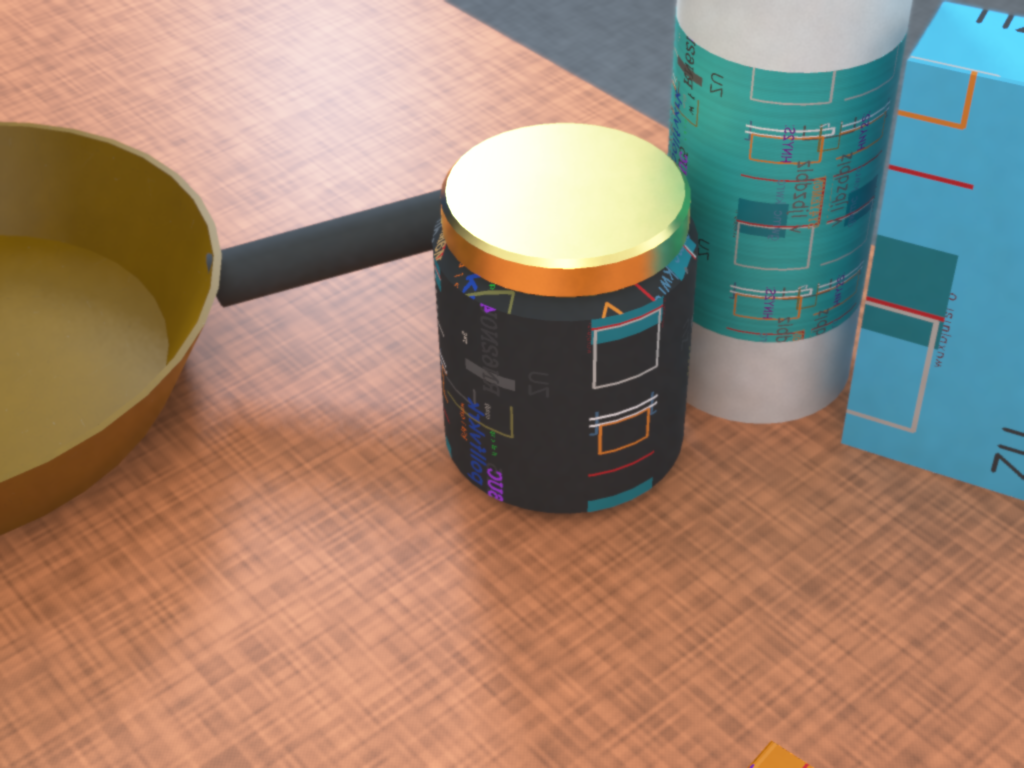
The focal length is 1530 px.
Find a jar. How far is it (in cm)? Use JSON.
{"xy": [565, 315], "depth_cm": 47.9}
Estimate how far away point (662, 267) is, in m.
0.486
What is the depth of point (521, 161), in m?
0.511
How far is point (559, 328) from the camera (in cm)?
48.1
